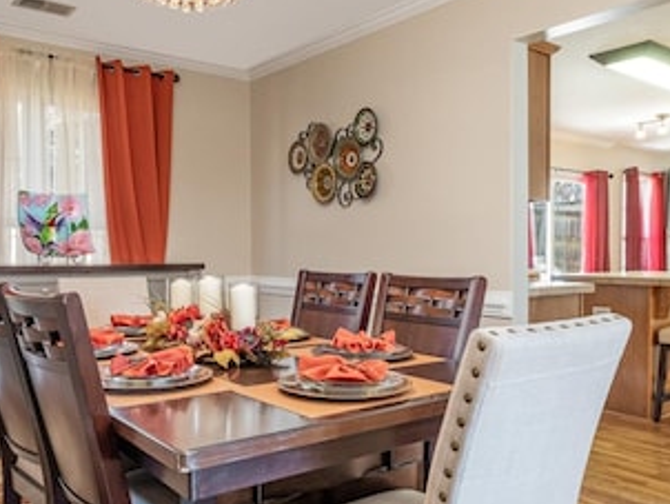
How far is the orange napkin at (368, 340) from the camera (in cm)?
183.2
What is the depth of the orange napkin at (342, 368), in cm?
145.3
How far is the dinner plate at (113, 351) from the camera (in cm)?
194.2
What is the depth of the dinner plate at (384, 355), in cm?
183.3
